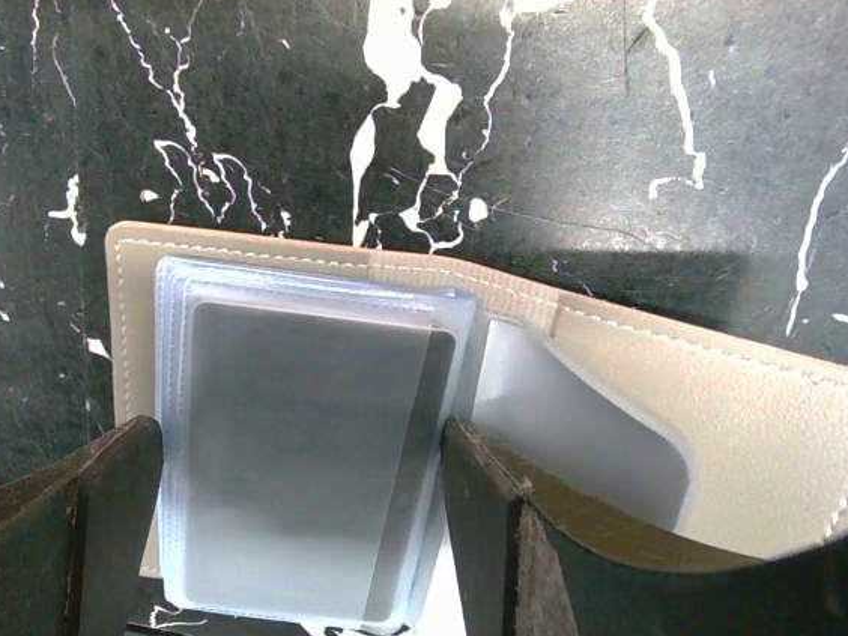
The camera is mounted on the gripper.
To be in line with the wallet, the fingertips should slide 9.9 cm right.
